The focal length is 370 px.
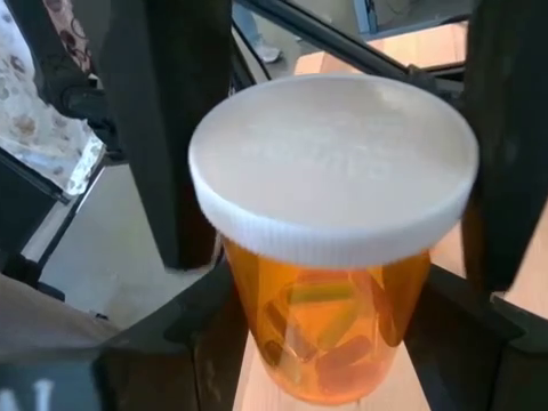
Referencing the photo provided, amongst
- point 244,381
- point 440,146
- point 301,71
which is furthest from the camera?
point 301,71

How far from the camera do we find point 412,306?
0.08 m

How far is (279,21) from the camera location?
0.35m

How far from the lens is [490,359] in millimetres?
62

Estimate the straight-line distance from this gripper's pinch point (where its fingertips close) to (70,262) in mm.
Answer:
1962

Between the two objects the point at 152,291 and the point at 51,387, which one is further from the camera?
the point at 152,291

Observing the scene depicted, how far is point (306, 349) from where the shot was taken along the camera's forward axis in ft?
0.25

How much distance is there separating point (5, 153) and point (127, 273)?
0.98 m

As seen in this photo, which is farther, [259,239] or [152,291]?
[152,291]

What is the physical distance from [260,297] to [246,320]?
23 mm

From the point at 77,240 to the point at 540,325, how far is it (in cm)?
209.4

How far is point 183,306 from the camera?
70 millimetres

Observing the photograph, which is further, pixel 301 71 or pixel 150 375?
pixel 301 71

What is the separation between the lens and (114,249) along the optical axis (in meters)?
1.72

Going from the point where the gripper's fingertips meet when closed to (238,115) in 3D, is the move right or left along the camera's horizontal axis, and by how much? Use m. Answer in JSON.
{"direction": "left", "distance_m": 0.022}

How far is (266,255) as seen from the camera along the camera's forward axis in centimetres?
5.3

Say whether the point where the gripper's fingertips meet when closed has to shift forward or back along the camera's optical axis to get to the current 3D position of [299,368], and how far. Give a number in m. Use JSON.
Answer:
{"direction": "back", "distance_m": 0.026}

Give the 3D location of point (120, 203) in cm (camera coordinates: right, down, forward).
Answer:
(-79.0, -1.0, 193.0)

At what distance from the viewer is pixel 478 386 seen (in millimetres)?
65

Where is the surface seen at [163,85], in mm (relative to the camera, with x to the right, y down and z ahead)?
(-18, -20, 61)

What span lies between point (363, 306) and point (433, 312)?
0.03m

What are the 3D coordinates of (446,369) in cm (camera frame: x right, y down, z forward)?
(3.7, 3.5, 7.6)

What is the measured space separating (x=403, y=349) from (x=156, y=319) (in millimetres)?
263

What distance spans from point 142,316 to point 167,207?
1482 millimetres

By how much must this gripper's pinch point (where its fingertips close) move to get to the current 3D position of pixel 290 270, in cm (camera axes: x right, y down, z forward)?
(-1.3, -0.7, -4.9)

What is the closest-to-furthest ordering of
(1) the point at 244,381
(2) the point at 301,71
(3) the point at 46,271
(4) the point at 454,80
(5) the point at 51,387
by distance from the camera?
1. (5) the point at 51,387
2. (1) the point at 244,381
3. (4) the point at 454,80
4. (2) the point at 301,71
5. (3) the point at 46,271

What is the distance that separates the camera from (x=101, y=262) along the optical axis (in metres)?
1.70
